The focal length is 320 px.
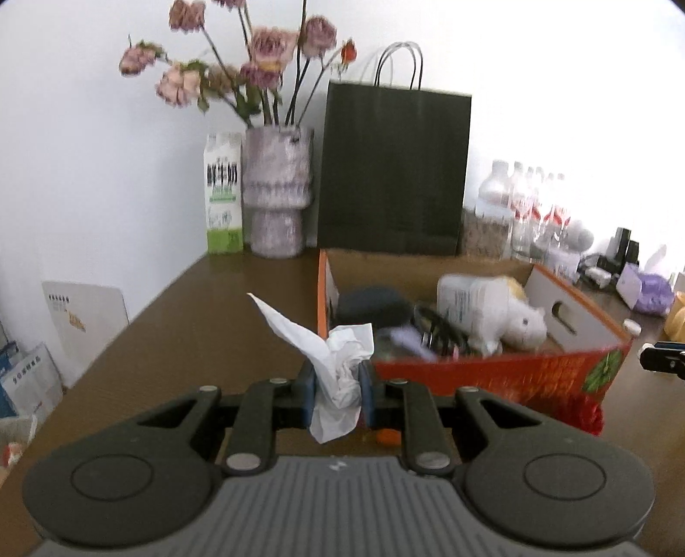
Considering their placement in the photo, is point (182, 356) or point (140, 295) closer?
point (182, 356)

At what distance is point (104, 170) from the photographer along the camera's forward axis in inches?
24.98

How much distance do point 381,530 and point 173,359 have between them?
327 millimetres

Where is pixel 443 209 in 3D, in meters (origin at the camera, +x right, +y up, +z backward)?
(0.180, 0.124, -0.547)

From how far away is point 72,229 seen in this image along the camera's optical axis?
69.5cm

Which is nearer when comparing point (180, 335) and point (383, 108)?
point (180, 335)

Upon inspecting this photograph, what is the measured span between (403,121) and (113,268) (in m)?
0.814

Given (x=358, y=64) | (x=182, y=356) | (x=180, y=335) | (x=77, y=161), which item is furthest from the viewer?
(x=77, y=161)

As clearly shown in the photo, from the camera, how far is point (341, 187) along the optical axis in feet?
1.795

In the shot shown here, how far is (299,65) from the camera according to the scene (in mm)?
427

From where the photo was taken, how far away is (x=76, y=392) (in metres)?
0.230

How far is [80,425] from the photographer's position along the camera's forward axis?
0.644 feet

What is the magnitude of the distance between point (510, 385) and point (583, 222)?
61.6 centimetres

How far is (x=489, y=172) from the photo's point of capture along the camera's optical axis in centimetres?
62.8

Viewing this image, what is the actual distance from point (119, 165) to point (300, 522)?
870 mm

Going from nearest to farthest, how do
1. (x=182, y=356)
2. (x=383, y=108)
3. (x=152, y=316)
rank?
1. (x=182, y=356)
2. (x=152, y=316)
3. (x=383, y=108)

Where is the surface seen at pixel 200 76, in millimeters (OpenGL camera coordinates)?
(-242, 350, -440)

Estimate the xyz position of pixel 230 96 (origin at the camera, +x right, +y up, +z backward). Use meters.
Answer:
(-0.199, 0.327, -0.491)

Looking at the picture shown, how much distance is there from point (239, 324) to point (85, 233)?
709 millimetres

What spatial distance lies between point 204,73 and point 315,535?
629mm

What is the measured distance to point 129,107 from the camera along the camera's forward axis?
0.578 metres

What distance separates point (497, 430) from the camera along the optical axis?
0.066 m

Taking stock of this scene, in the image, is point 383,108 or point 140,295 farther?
point 140,295
